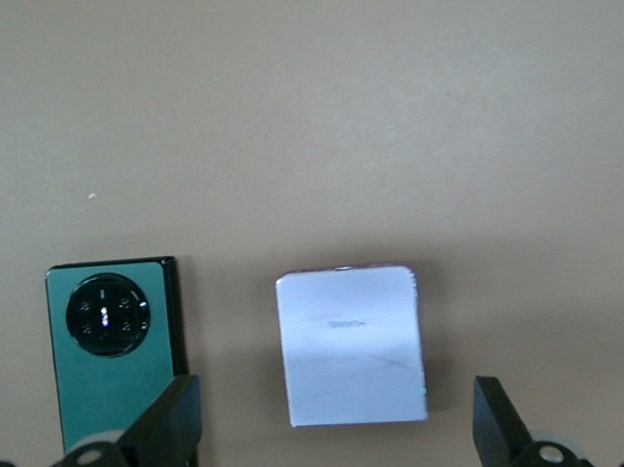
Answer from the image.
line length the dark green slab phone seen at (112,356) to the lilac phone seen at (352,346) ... 0.134 metres.
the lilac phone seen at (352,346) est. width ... 0.075 metres.
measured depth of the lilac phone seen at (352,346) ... 0.248 metres.
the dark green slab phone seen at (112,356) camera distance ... 0.255 metres.
